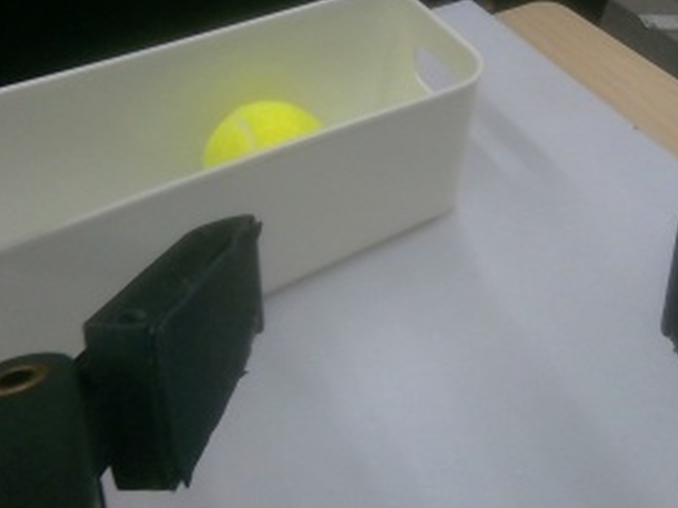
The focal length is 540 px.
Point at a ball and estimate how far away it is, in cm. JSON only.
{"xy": [257, 130], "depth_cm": 27.2}
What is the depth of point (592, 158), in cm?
34.5
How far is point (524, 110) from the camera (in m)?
0.375
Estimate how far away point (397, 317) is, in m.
0.267
